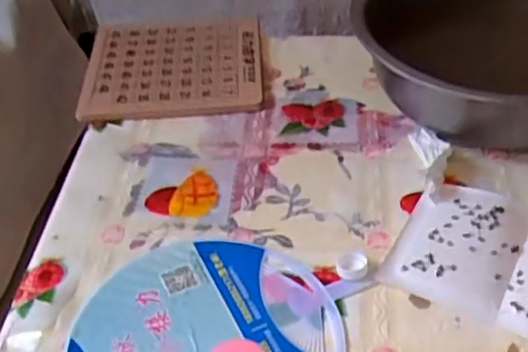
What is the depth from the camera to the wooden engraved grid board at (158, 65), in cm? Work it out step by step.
Opposite edges: (84, 76), (262, 64)
True size across the line of sight ~ 25.6 cm
Size in pixels = sqrt((262 - 84)**2 + (76 - 64)**2) = 178 px
Focal length ~ 630 px
Distance from the camera = focal length * true size / size in pixels = 630 * 25.6 / 178 = 90.6 cm
